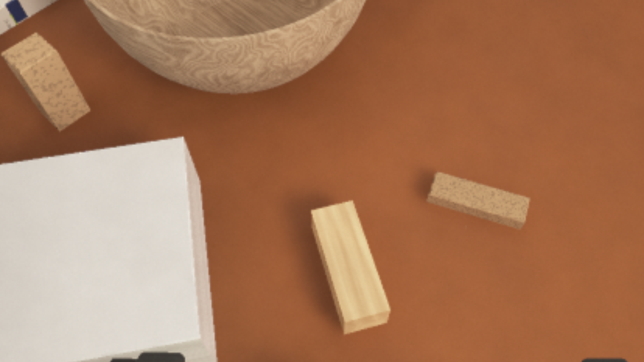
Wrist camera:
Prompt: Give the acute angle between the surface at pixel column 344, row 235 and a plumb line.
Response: Around 90°

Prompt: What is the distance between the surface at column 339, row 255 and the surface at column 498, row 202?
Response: Around 9.5 centimetres

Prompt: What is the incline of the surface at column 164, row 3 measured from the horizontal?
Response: Around 49°

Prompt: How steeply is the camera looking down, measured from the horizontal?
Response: Around 58°

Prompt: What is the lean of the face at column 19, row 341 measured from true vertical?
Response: Around 90°

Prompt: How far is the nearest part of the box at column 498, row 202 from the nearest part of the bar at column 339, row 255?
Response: Around 4.4 centimetres

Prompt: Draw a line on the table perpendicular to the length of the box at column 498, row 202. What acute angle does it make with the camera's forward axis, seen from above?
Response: Around 20°

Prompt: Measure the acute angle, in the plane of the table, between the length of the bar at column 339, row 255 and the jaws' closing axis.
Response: Around 73°

